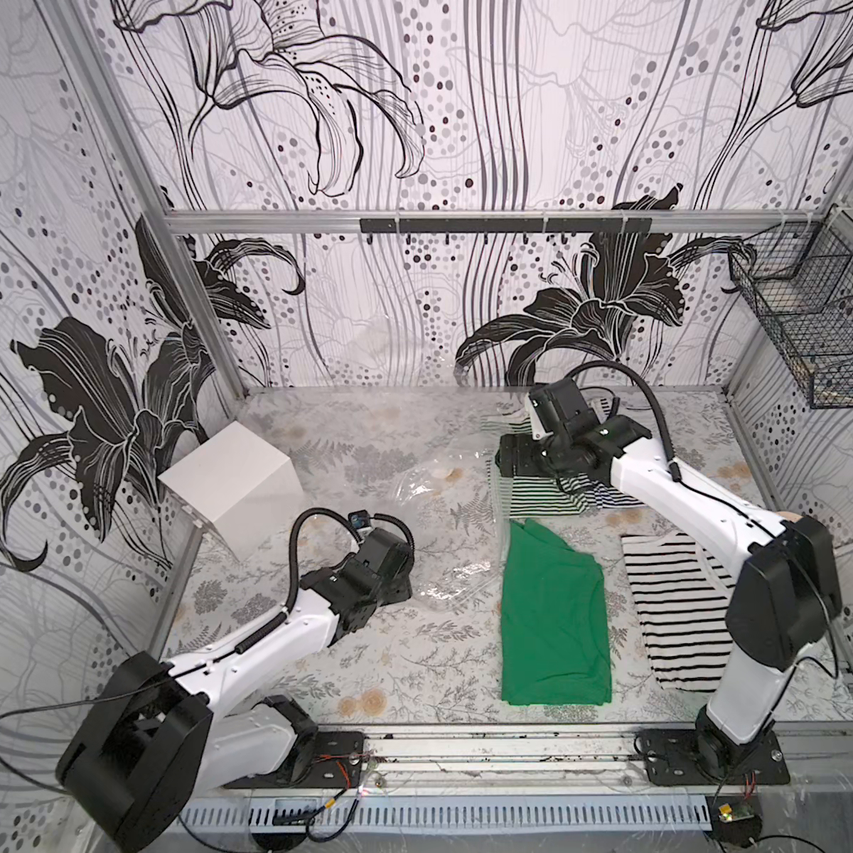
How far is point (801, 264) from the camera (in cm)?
98.9
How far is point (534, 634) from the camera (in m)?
0.859
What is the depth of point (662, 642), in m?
0.852
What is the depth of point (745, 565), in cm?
47.3
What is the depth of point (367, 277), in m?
1.049
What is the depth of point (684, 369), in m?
1.239
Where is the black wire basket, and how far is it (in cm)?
(844, 309), 91.8 cm
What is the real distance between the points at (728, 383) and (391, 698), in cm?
102.4
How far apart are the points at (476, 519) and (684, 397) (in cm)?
59.2
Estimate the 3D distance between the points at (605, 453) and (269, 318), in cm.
82.0
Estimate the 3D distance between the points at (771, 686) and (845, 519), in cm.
52.9
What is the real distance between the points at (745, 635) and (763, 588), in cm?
8.0
